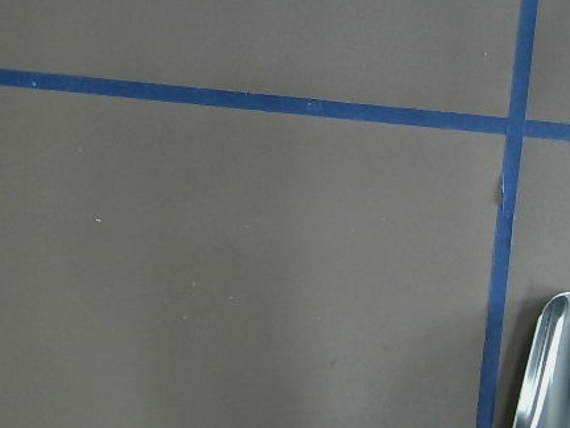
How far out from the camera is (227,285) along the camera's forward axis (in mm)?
365

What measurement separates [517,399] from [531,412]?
0.044 feet

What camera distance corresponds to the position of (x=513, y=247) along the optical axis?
0.348 metres

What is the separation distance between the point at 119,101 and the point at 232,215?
95 mm

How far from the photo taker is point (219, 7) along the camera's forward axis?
36.2 cm

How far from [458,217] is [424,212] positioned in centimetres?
2.0

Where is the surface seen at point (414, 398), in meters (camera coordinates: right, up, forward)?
(0.077, -0.109, 0.356)

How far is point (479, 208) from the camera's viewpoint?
350mm

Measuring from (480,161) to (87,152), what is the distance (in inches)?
9.11

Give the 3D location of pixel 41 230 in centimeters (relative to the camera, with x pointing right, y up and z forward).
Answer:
(-14.3, -1.0, 37.5)

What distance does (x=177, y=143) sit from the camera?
0.366 metres

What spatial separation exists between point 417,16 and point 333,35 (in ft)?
0.166

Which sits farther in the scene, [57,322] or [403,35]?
[57,322]

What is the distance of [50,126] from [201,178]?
94mm

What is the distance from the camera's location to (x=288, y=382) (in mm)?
363

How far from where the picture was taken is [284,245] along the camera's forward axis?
0.361 metres

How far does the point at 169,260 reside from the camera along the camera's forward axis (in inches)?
14.48

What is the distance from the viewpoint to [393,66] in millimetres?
353

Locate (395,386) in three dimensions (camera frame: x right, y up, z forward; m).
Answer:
(0.065, -0.102, 0.357)
